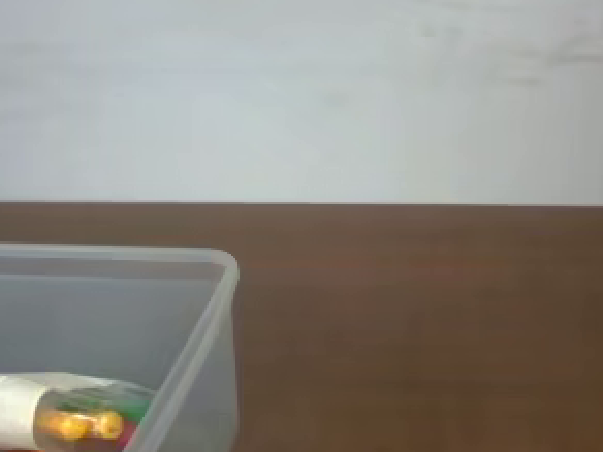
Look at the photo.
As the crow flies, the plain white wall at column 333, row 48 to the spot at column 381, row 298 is 0.23 m.
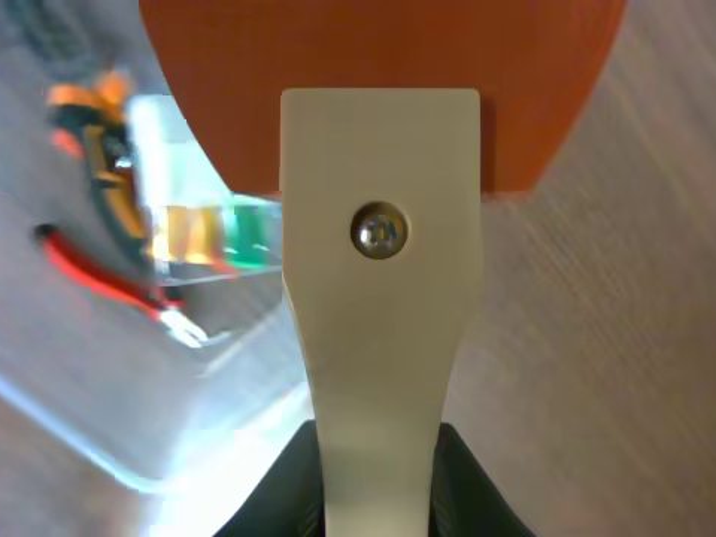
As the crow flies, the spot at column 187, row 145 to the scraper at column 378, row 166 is 0.18 m.
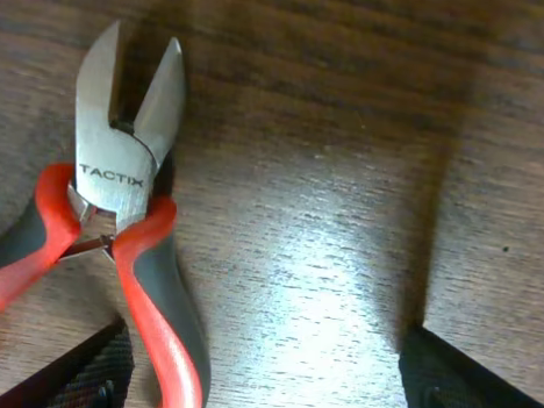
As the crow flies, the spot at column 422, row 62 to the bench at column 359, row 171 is 0.02 m.
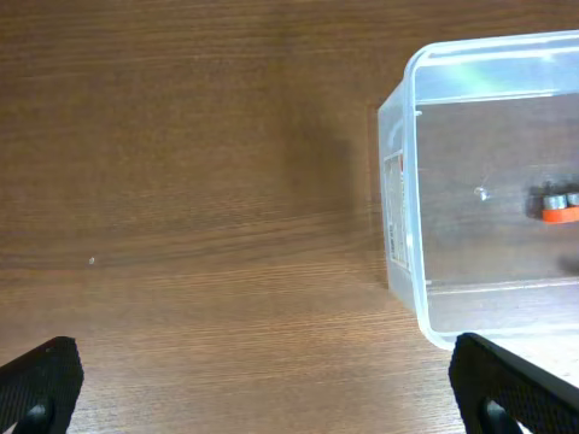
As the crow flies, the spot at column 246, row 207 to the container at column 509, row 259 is 0.23 m.
